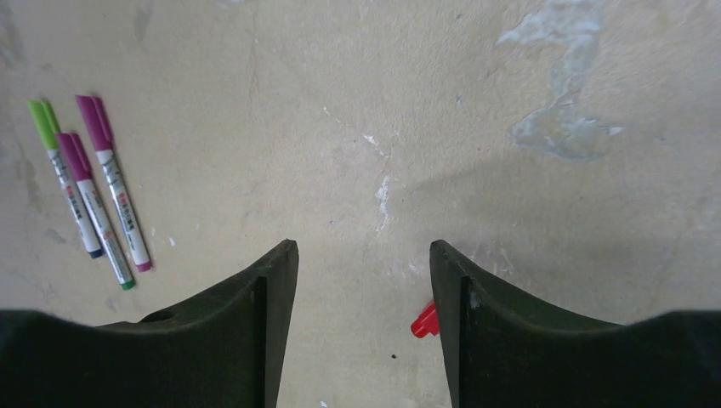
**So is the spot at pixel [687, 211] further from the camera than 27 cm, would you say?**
No

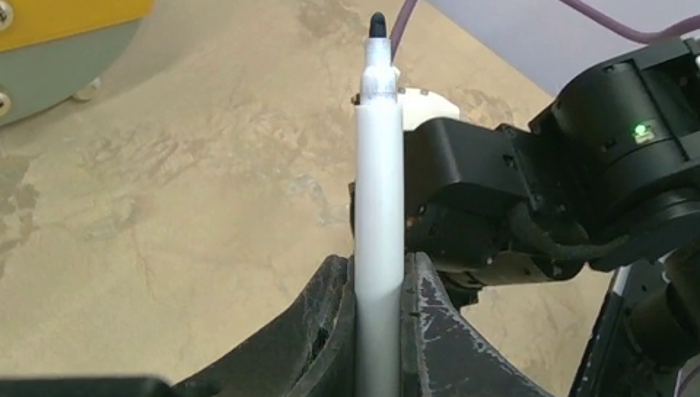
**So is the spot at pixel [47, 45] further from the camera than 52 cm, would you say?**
No

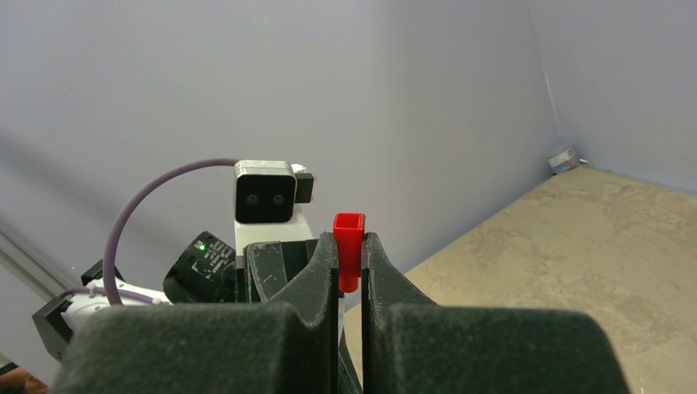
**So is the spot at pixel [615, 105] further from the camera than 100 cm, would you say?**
No

